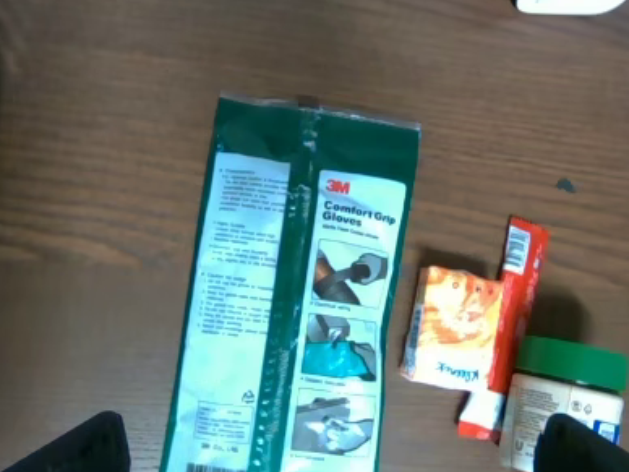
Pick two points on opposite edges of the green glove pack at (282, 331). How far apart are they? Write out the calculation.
True size ≈ 12.8 cm
Edges: (186, 319), (385, 344)
Apparent size = √((385 - 186)² + (344 - 319)²) = 201 px
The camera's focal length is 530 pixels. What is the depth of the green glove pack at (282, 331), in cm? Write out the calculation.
Distance from the camera = focal length · true size / apparent size = 530 · 12.8 / 201 = 33.8 cm
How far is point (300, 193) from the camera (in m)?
0.343
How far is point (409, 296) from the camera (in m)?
0.363
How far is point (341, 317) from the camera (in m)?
0.336
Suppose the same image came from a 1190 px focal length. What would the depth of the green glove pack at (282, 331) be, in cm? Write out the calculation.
Distance from the camera = focal length · true size / apparent size = 1190 · 12.8 / 201 = 75.8 cm
